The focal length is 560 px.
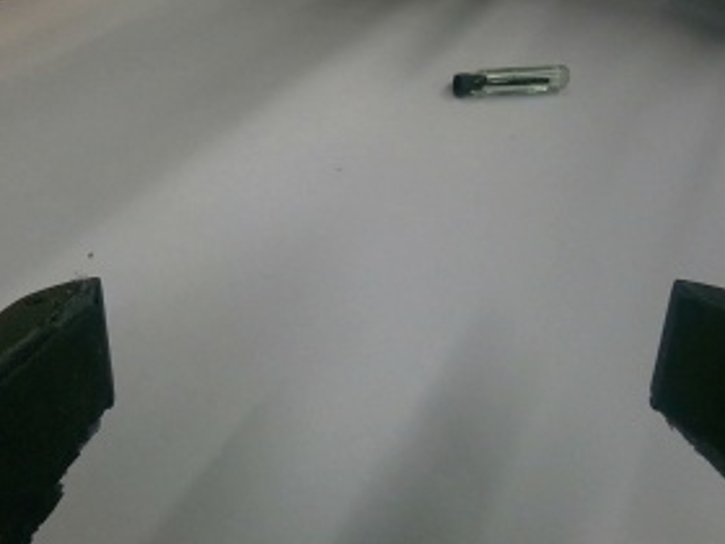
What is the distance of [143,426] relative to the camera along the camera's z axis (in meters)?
0.128

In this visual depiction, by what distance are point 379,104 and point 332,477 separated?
14.1 centimetres

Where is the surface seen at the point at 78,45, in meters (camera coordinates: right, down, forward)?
(-0.107, -0.086, 0.205)

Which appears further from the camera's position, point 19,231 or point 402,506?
point 19,231

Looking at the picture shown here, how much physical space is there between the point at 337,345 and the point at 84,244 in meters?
0.077

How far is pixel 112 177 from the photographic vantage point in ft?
0.559

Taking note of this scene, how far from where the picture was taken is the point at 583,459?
0.476 feet

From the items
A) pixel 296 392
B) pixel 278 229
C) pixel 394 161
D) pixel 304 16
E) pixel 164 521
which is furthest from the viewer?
pixel 304 16

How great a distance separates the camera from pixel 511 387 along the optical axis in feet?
0.504

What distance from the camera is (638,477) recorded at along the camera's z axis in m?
0.145

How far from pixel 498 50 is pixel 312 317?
0.168 m

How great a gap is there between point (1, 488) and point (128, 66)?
18.0 cm

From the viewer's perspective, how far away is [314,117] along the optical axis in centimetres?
20.5

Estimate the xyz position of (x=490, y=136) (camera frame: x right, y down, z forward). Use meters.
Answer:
(0.049, -0.052, 0.217)

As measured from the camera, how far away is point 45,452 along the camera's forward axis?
6.9 centimetres

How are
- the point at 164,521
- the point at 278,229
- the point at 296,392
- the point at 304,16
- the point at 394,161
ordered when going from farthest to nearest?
the point at 304,16
the point at 394,161
the point at 278,229
the point at 296,392
the point at 164,521

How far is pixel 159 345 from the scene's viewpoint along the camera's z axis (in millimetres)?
141

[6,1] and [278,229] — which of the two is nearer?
[278,229]

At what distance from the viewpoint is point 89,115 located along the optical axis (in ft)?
0.604

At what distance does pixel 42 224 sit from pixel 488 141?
0.509ft

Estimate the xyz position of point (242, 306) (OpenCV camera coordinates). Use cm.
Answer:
(-3.3, 1.0, 15.2)

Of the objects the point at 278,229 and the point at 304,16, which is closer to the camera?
the point at 278,229

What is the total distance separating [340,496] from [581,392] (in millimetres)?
73
